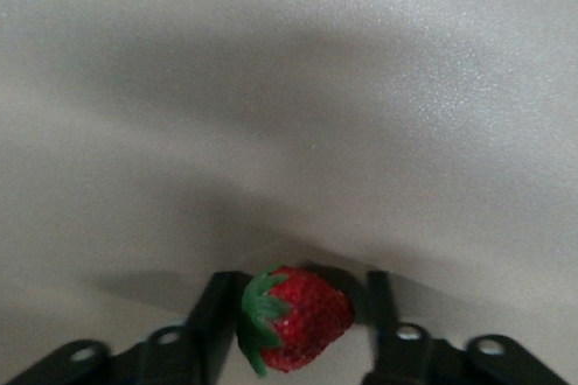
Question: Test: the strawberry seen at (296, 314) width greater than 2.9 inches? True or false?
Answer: False.

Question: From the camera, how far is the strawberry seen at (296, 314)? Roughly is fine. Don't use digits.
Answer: Five inches.

